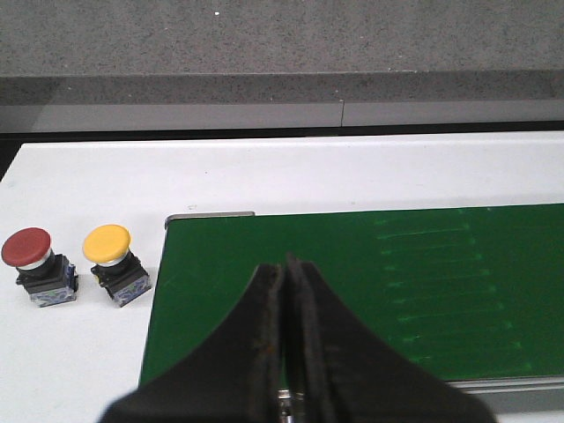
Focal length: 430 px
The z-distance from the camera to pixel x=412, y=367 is 6 cm.
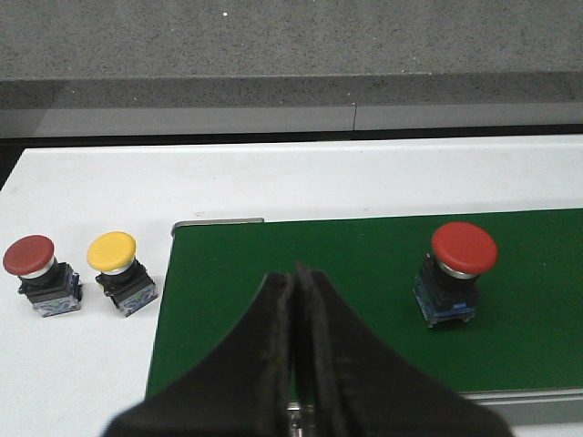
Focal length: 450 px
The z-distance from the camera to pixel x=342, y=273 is 35 cm.
